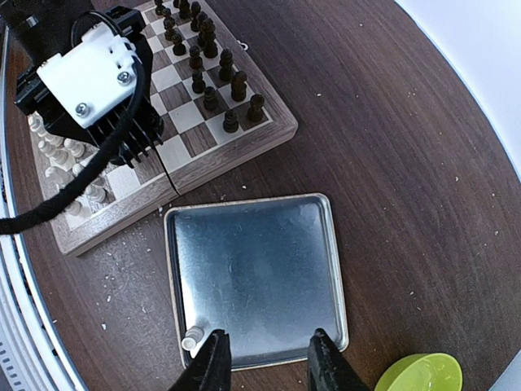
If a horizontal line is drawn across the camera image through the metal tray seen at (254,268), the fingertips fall below it.
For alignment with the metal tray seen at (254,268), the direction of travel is left.
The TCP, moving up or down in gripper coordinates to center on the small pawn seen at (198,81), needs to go 8.7 cm up.
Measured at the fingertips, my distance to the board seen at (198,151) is 21.0 cm.
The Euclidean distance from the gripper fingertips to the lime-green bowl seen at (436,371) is 28.4 cm.
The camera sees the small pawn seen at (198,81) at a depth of 26.6 cm.
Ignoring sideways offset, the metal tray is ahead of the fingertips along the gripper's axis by 15.4 cm.
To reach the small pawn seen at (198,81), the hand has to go left.
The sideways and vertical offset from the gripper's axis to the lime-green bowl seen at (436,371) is 19.7 cm right and 19.3 cm down.
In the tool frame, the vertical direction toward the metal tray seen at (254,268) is down.
